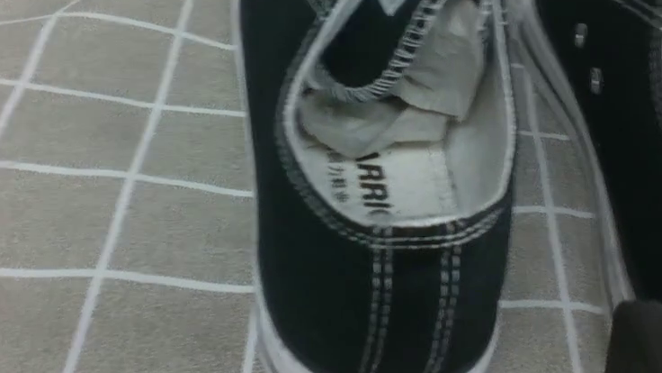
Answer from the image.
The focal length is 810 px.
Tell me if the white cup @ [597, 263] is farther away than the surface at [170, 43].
Not visible
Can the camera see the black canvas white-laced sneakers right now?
Yes
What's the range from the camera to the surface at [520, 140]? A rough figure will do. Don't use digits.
Twelve inches
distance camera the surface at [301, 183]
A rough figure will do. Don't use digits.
Eight inches
